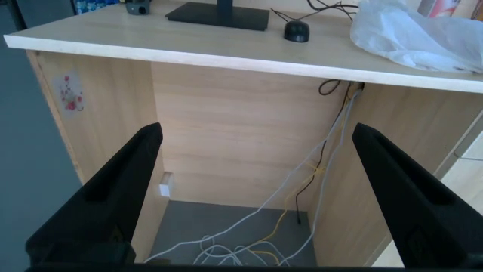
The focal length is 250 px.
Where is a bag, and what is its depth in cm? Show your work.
Pixel: (423, 34)
Edges: (412, 67), (425, 17)
Apparent size = sqrt((425 - 412)^2 + (67 - 17)^2) = 52 px
Real size ≈ 8.0 cm
Depth = focal length * real size / apparent size = 250 * 8.0 / 52 = 38.5 cm
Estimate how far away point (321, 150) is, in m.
1.018
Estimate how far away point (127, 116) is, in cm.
74.3
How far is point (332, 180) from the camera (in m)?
0.998
